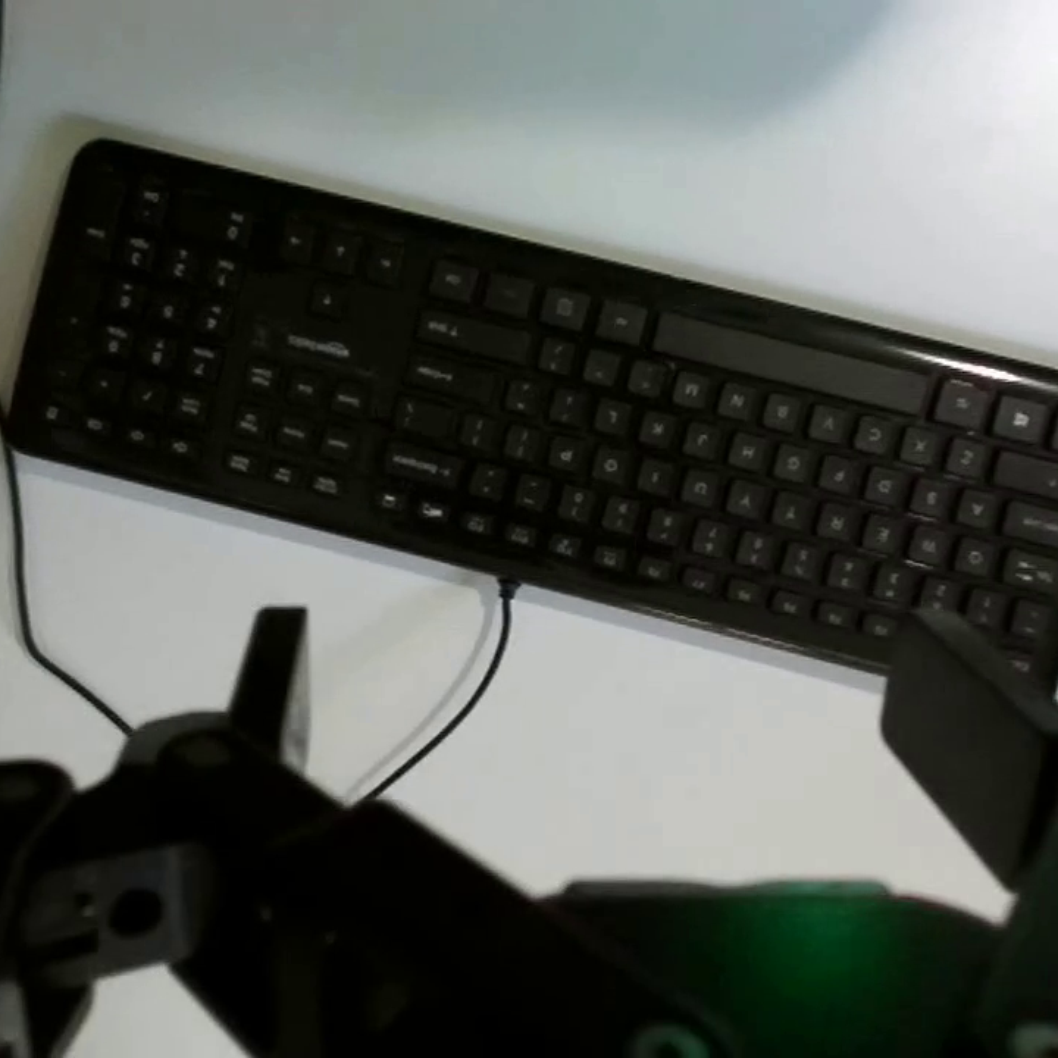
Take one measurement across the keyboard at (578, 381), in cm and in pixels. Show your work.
True span ≈ 13.8 cm
Opposite edges: (528, 584), (608, 262)
Span in the image = √((608 − 528)² + (584 − 262)²) = 332 px
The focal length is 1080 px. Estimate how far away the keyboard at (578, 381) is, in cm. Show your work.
Distance from the camera = focal length × true span ÷ span in the image = 1080 × 13.8 ÷ 332 = 44.9 cm
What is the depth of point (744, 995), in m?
0.084
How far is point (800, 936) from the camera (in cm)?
9.0
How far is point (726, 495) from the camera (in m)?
0.443
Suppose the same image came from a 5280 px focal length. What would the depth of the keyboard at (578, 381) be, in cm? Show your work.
Distance from the camera = focal length × true span ÷ span in the image = 5280 × 13.8 ÷ 332 = 219.5 cm
